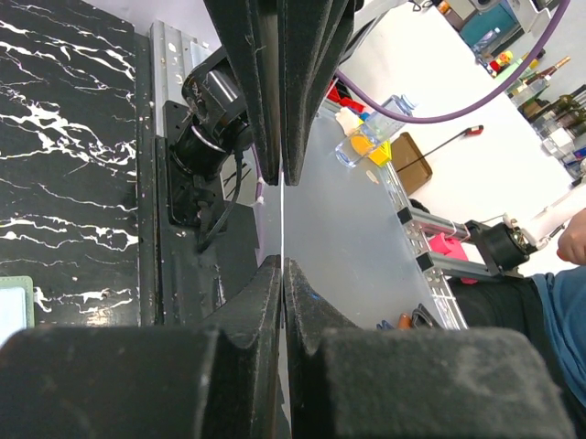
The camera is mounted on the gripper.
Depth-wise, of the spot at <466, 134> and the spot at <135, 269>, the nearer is the spot at <135, 269>.
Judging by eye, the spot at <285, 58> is 0.118 meters from the camera.
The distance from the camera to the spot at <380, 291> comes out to 0.561 meters.
